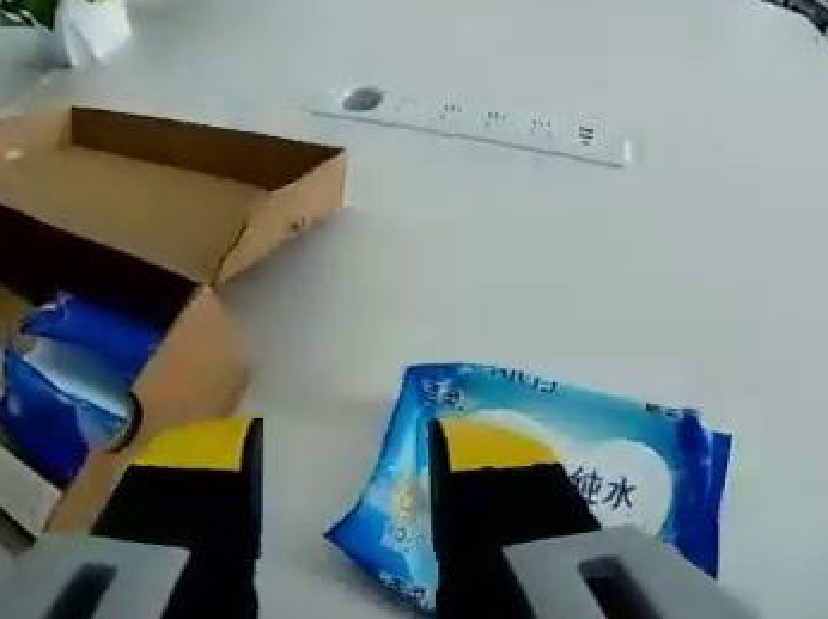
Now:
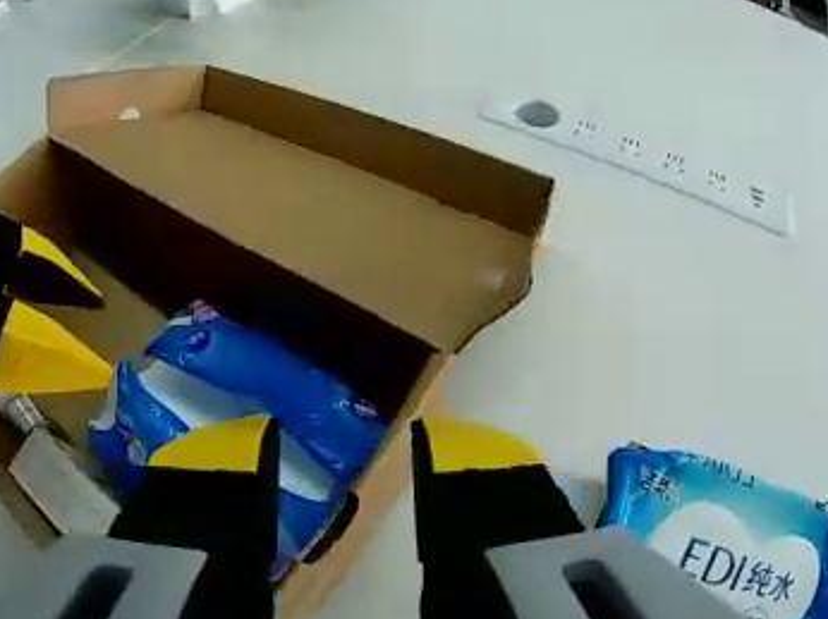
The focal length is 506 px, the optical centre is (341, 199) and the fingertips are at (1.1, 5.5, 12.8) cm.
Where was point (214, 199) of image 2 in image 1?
[73, 210]
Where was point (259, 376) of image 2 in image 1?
[99, 332]
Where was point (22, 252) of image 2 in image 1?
out of view
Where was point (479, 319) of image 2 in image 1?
[224, 254]
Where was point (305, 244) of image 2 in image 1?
[135, 232]
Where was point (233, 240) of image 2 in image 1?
[82, 236]
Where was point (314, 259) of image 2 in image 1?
[140, 240]
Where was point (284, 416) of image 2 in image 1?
[115, 360]
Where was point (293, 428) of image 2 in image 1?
[121, 368]
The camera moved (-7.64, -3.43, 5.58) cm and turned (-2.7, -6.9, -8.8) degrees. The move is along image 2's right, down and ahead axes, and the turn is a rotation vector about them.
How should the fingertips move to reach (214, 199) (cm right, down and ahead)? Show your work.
Same point in image 1: (73, 210)
Lens distortion: too large to triangulate
Estimated depth ≈ 25.7 cm
Right of the camera = (x - centre x) × depth / focal length = (214 - 341) × 25.7 / 506 = -6.5 cm
Down from the camera = (y - centre y) × depth / focal length = (199 - 199) × 25.7 / 506 = 0.0 cm
Offset = (right, down, depth) - fingertips = (-6.5, 0.0, 25.7) - (1.1, 5.5, 12.8) = (-7.6, -5.5, 12.9) cm
Would closing now pinch that exact spot? no
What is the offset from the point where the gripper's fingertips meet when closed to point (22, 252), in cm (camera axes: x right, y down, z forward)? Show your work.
Same point in image 1: out of view, so can't triangulate
Estimated depth ≈ 17.8 cm
Right of the camera ≈ -13.2 cm
Down from the camera ≈ 2.2 cm
Offset = (right, down, depth) - fingertips = (-13.2, 2.2, 17.8) - (1.1, 5.5, 12.8) = (-14.3, -3.3, 5.0) cm
Would closing now pinch that exact spot? no
